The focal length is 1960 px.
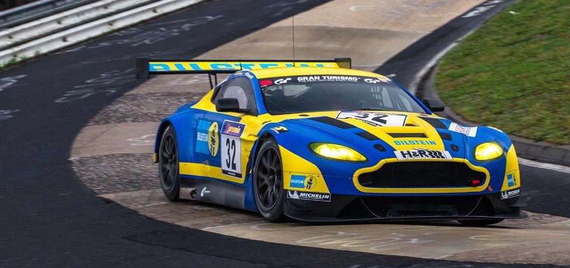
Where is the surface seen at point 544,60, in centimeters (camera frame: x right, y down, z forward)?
(408, -115, 3079)

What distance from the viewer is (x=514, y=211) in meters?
15.1

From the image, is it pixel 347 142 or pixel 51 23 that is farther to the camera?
pixel 51 23

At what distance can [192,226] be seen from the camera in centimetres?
1514

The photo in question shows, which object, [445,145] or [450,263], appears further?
[445,145]

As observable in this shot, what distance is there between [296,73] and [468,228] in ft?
13.2

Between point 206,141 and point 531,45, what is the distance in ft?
55.2

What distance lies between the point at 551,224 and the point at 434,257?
182 inches

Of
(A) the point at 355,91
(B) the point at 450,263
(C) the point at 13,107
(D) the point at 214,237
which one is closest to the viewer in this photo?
(B) the point at 450,263

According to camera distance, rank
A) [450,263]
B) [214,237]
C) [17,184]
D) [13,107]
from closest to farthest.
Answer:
[450,263], [214,237], [17,184], [13,107]

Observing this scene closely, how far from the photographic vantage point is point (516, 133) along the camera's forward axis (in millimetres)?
24144

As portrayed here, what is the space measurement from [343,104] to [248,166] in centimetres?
132

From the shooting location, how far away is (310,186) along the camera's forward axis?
1416 cm

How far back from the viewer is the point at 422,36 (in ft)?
134

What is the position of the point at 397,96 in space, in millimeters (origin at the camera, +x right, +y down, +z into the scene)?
(1011, -335, 17636)

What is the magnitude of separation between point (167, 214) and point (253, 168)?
1.50 meters

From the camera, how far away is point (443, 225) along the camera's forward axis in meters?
14.9

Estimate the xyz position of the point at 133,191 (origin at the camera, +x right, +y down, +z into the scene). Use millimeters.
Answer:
(-1523, 577, 19804)

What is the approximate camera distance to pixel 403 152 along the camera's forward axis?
14130 mm

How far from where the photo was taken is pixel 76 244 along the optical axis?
1367 centimetres

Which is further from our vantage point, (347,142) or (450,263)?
(347,142)

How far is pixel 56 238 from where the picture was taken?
14.3 meters

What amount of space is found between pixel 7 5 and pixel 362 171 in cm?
4520
